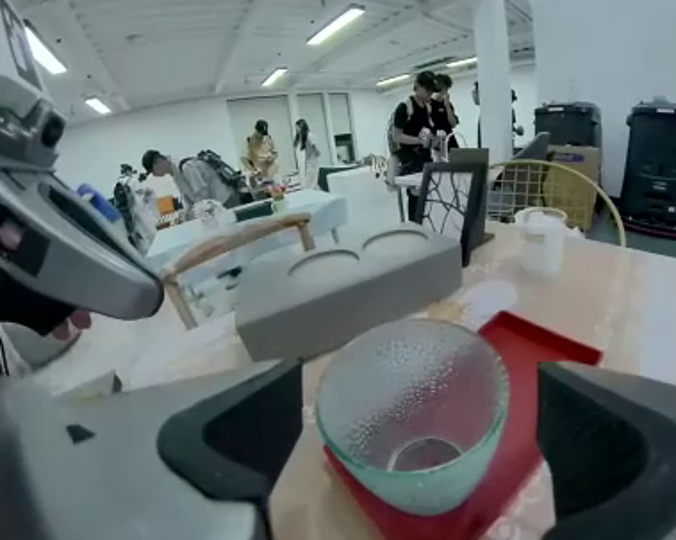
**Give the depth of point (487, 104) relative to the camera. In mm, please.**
Somewhere near 1778 mm.

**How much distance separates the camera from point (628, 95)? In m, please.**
It's roughly 1.113 m from the lens.

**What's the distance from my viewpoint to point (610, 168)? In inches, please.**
Depth: 59.0 in.

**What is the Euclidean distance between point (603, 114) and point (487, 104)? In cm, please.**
They're about 114.6 cm apart.

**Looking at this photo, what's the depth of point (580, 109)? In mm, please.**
Maybe 1270 mm.

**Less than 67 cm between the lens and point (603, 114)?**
No.

